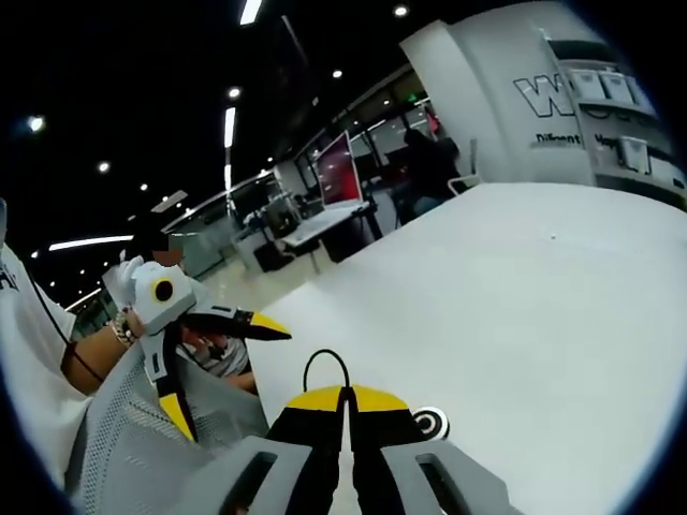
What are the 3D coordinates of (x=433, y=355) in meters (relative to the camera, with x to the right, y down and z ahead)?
(0.100, 0.096, 0.241)

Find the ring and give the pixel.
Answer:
[324,352]

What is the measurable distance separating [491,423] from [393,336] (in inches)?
7.01

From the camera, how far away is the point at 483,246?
15.86 inches

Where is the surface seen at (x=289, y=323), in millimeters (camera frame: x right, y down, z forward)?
(-114, 100, 436)

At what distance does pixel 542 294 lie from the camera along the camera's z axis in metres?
0.227

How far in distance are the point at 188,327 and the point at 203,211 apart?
15.395ft

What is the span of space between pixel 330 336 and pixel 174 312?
9.17 inches

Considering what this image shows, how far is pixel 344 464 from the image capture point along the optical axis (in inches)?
6.27

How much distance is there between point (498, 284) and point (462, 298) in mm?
64

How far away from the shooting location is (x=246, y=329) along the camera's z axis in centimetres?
22.3

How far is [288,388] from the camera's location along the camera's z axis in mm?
276

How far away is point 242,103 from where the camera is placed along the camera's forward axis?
86.43 inches

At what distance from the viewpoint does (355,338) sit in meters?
0.323

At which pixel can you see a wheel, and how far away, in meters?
[432, 422], 0.153 meters

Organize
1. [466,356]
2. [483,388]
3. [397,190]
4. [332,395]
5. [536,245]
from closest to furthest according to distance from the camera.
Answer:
[332,395] → [483,388] → [466,356] → [536,245] → [397,190]

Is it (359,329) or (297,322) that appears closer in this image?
(359,329)

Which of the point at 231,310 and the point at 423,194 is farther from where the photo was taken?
the point at 423,194

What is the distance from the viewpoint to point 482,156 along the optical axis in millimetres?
1446
